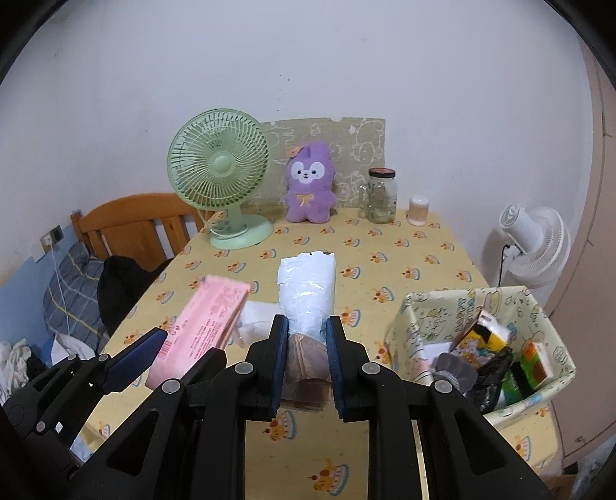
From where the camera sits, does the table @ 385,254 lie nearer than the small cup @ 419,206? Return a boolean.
true
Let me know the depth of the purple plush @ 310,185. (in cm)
59.1
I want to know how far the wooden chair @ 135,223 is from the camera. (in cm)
79.1
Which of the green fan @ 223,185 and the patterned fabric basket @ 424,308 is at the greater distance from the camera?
green fan
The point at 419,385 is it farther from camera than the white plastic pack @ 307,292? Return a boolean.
false
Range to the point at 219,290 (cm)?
15.0
